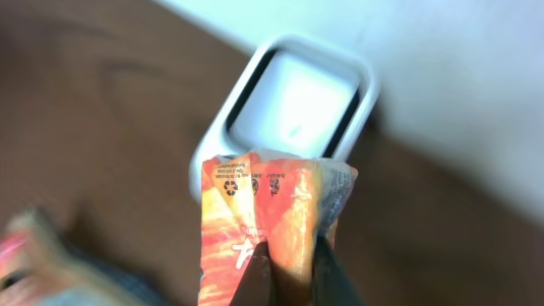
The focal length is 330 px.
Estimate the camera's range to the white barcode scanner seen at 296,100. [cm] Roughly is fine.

23 centimetres.

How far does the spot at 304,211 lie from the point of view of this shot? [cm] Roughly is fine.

8 centimetres.

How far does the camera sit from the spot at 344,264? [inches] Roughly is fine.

10 inches.

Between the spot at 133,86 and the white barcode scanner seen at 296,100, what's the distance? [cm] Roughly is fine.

17 centimetres.

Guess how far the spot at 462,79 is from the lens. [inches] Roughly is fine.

9 inches.

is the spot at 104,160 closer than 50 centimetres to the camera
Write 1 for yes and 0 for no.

1

